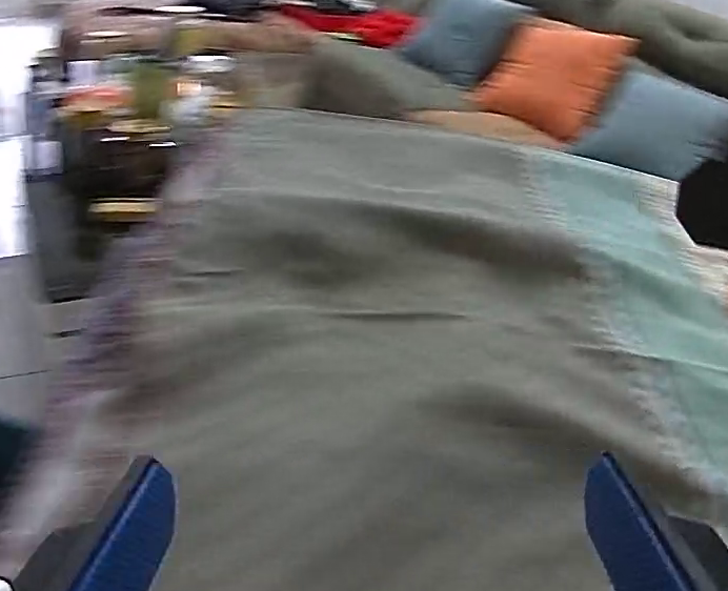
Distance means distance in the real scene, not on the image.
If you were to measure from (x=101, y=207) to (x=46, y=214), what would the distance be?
0.409 ft

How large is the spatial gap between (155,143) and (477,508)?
0.949 metres

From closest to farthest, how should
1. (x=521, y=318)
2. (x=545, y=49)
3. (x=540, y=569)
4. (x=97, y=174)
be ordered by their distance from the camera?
(x=540, y=569), (x=521, y=318), (x=97, y=174), (x=545, y=49)

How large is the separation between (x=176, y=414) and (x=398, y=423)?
76 mm

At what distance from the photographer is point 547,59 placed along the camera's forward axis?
1.895 metres

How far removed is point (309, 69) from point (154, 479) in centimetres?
117.9

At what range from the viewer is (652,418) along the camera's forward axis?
0.837 ft

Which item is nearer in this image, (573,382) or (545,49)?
(573,382)

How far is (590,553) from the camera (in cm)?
19.5

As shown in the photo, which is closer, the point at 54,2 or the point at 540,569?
the point at 540,569

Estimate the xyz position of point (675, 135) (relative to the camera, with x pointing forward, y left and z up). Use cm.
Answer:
(155.5, -83.0, 42.9)

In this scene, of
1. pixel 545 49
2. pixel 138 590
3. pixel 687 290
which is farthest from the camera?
pixel 545 49

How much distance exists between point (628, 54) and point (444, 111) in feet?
2.012

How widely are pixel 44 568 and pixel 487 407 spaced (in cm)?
18.3

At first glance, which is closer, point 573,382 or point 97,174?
point 573,382

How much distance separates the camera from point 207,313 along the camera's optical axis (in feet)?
0.821

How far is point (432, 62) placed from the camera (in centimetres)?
221.2

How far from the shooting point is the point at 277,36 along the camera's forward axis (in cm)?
227.6

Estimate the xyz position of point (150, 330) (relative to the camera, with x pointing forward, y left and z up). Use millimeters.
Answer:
(230, 78, -13)

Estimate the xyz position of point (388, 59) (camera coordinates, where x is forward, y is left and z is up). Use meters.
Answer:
(2.241, -0.086, 0.854)

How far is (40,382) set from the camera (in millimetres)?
1174

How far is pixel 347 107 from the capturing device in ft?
6.916

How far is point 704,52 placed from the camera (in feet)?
5.334
